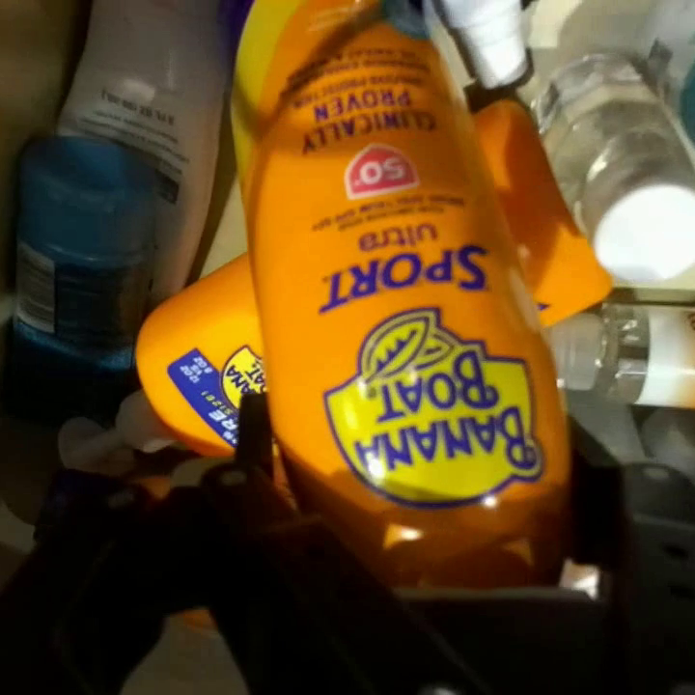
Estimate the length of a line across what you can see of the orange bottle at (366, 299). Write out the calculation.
True span ≈ 5.4 cm
Edges: (259, 314), (521, 279)
Apparent span = √((521 − 259)² + (314 − 279)²) = 264 px
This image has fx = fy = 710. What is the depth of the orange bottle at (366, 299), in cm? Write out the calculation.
Distance from the camera = focal length × true span / apparent span = 710 × 5.4 / 264 = 14.5 cm
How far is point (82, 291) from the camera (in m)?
0.249
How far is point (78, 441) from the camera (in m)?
0.298
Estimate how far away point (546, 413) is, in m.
0.132
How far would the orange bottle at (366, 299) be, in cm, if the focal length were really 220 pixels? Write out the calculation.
Distance from the camera = focal length × true span / apparent span = 220 × 5.4 / 264 = 4.5 cm
